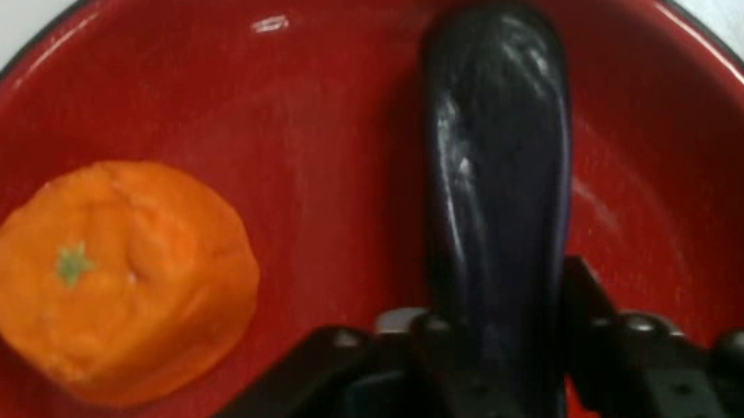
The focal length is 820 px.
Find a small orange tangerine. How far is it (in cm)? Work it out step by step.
Pixel: (120, 281)
Edges: (26, 361), (222, 197)
Span in the image = √((222 - 26)² + (361 - 197)²) = 256 px
Physical span ≈ 6.3 cm
Depth = focal length · physical span / span in the image = 820 · 6.3 / 256 = 20.2 cm
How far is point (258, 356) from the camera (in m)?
0.227
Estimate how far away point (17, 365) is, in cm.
22.5
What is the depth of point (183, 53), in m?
0.232
